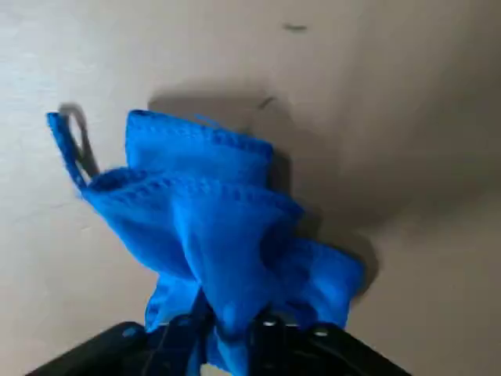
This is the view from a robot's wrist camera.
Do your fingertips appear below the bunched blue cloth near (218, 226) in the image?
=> yes
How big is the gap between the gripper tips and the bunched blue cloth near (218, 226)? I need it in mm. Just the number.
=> 63
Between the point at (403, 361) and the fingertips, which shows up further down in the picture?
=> the point at (403, 361)
